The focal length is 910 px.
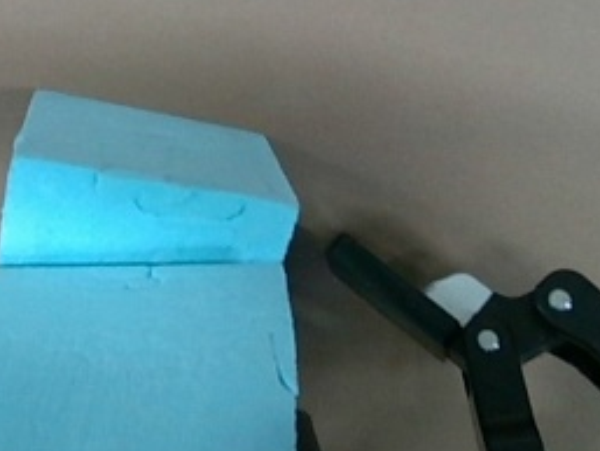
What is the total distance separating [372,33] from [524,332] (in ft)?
0.27

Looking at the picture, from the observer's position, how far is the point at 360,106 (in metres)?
0.24

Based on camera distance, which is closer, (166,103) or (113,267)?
(113,267)

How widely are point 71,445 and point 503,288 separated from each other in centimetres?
16.3

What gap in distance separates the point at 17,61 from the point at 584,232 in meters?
0.16

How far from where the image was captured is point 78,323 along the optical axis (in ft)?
0.53

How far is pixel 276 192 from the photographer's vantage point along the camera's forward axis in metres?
0.19

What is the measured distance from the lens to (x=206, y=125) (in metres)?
0.23

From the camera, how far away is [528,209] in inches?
10.35

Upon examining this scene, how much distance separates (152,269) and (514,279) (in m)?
0.13

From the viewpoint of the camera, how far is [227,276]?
0.591 feet

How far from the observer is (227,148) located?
0.21 metres

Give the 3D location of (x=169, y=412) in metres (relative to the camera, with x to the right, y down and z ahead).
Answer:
(-0.021, 0.029, 0.146)

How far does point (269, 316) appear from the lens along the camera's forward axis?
171 mm

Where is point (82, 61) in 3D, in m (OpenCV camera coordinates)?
(-0.056, -0.042, 0.226)

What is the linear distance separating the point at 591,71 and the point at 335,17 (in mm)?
71

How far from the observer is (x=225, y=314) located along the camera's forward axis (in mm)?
170

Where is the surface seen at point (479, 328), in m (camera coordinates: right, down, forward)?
(0.041, 0.023, 0.222)

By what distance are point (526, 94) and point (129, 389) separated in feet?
0.48
